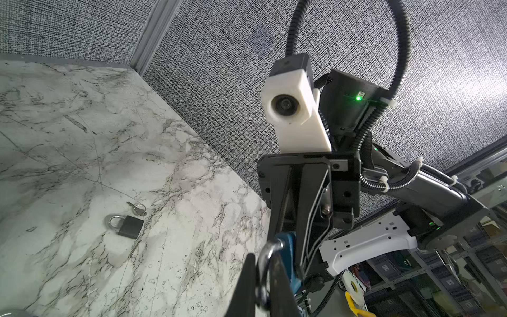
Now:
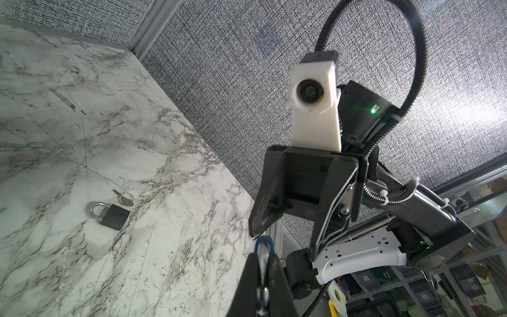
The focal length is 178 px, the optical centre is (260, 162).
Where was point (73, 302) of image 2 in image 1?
[100, 307]
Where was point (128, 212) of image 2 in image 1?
[142, 222]
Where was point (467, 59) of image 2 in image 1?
[470, 33]
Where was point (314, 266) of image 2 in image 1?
[324, 259]
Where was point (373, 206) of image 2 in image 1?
[375, 194]
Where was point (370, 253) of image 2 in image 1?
[378, 240]
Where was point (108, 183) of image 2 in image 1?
[122, 196]
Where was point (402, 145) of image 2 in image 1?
[408, 129]
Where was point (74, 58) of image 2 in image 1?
[82, 83]
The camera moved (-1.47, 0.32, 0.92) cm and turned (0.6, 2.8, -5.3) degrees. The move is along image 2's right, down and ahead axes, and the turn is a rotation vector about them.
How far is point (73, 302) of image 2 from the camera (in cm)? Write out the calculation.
Match in image 1: (100, 307)
Lens distortion: small, but non-square pixels can throw off triangulation
Depth by eye ≈ 21.0 cm
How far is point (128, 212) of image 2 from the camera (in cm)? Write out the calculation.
Match in image 1: (142, 222)
Lens distortion: small
With the camera's turn undone = (142, 222) rotated by (-0.6, -2.8, 5.3) degrees = (123, 214)
Shift in x = 123 - 128 = -5 px, too small to triangulate
Depth by eye ≈ 29.7 cm
